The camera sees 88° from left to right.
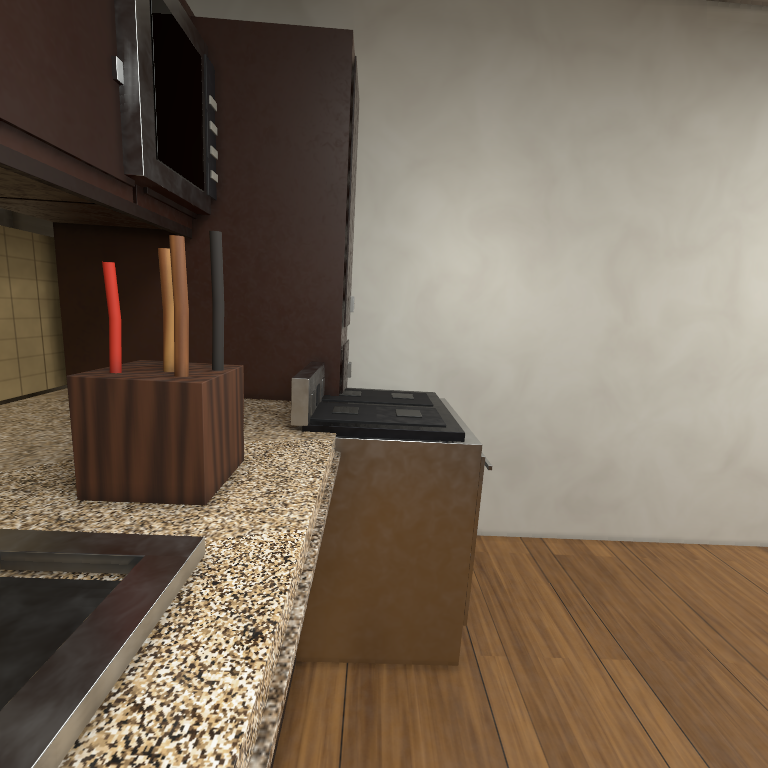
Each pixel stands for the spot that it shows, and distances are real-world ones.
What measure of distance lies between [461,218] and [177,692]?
2.224 m

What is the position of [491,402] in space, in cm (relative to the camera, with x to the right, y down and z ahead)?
(64.0, 11.0, 235.8)

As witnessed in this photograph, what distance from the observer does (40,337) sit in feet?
5.652

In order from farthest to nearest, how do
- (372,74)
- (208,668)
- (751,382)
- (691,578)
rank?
(751,382)
(691,578)
(372,74)
(208,668)

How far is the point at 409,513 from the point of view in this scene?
56.88 inches

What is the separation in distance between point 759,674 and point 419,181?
2.684 m

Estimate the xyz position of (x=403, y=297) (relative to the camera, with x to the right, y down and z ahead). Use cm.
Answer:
(11.0, -48.7, 223.3)

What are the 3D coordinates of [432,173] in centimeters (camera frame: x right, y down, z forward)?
(25.9, -112.5, 211.8)

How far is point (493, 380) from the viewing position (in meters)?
2.334

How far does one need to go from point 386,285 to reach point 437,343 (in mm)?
439

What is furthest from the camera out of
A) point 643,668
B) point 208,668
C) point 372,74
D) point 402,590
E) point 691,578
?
point 691,578

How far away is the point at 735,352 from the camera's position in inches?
92.16

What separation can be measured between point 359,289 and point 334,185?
63.2 centimetres

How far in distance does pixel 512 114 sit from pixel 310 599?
98.00 inches

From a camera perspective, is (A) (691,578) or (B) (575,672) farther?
(A) (691,578)

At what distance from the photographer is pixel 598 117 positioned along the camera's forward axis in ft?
6.852

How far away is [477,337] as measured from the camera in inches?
89.96

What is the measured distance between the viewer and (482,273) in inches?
87.40

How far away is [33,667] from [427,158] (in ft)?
7.651

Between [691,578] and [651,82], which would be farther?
[691,578]

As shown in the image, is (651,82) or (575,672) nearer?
(575,672)

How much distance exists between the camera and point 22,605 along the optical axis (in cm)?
55.5

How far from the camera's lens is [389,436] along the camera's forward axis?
1.410 m
